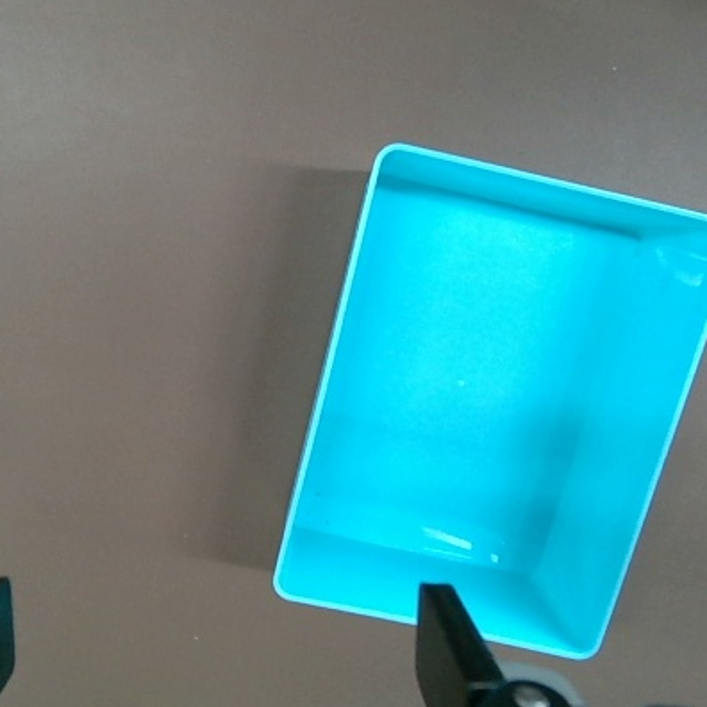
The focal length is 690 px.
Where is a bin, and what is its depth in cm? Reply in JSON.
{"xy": [506, 379], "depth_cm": 56.0}
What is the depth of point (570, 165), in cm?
53.1
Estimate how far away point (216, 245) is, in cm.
54.8
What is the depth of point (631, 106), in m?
0.52
